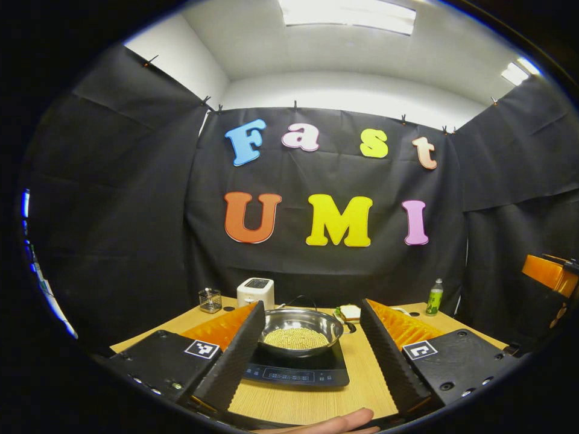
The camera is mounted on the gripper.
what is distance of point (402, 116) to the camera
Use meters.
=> approx. 1.135 m
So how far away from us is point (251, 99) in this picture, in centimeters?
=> approx. 162.1 cm
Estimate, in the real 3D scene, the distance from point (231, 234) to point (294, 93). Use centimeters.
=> approx. 161.2 cm
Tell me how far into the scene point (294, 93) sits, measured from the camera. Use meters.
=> approx. 1.551 m
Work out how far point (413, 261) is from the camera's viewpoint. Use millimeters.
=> approx. 952 mm
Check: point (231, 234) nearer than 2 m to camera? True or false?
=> true
